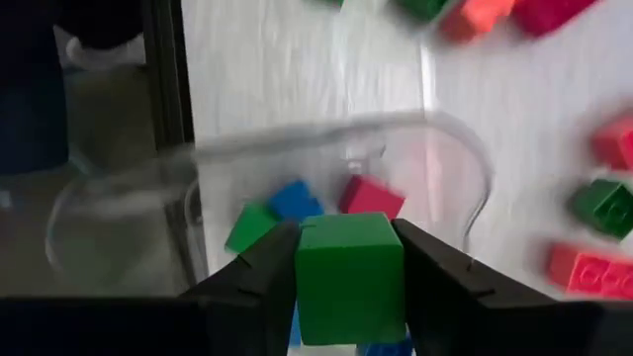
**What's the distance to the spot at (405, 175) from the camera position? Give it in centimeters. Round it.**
The spot at (405, 175) sits about 23 cm away.

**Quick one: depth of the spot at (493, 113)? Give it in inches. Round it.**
9 in.

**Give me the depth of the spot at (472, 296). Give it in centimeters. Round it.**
About 6 cm.

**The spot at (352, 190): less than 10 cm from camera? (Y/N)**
N.

